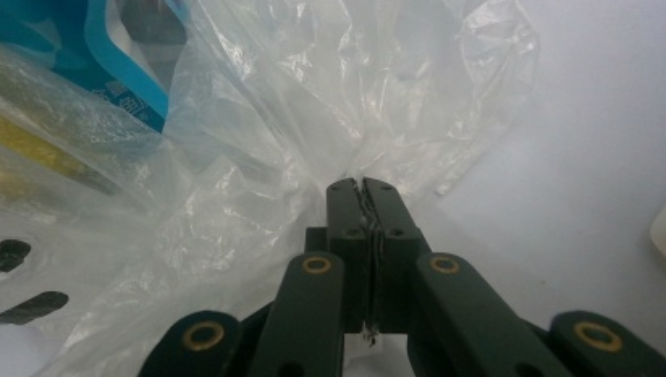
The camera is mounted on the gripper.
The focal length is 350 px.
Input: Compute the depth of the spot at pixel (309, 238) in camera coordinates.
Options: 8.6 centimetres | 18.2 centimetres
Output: 8.6 centimetres
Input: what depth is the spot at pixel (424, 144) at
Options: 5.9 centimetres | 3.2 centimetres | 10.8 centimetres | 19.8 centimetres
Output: 10.8 centimetres
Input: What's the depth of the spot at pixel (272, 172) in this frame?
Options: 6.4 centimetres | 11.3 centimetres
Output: 11.3 centimetres
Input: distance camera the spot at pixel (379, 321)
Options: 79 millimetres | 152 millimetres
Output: 79 millimetres
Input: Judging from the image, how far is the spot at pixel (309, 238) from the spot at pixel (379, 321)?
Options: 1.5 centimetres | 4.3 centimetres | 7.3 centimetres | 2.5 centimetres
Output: 2.5 centimetres
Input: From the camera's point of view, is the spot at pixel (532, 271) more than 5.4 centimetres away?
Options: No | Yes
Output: Yes
